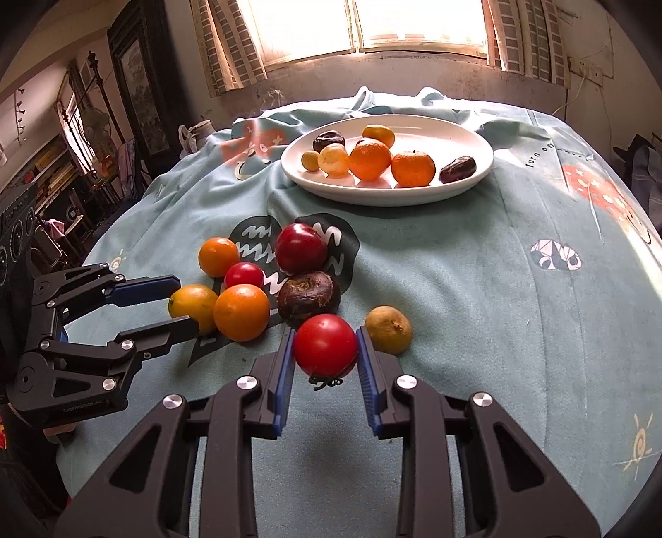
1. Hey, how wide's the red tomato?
approx. 0.028 m
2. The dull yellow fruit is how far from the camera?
approx. 0.129 m
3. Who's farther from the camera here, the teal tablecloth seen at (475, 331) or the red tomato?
the teal tablecloth
